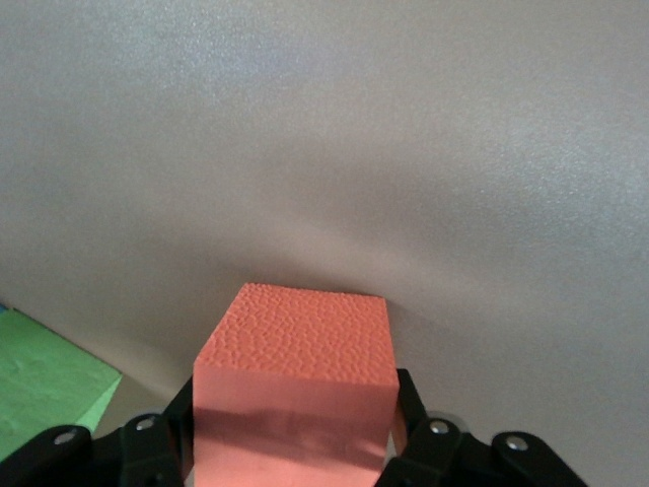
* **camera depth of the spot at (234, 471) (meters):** 0.125
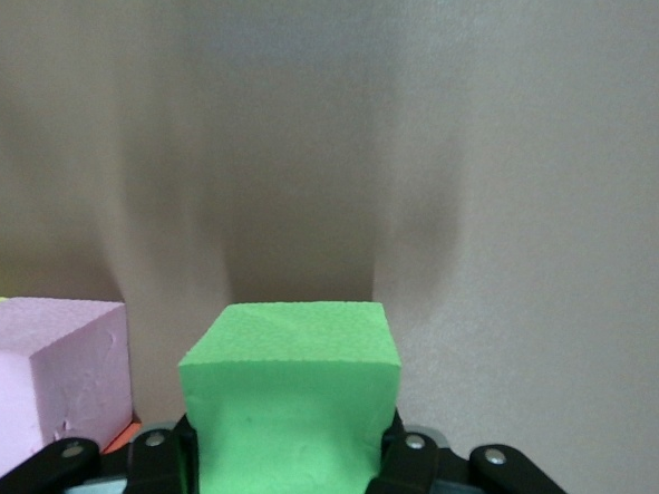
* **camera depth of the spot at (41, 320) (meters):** 0.179
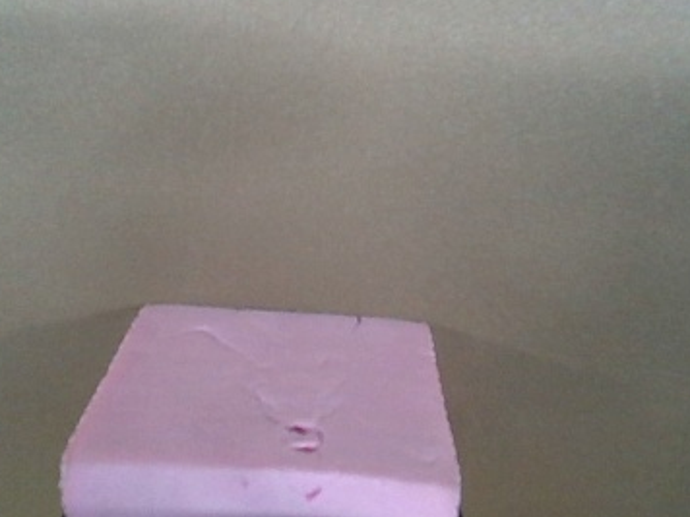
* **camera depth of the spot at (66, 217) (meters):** 0.156
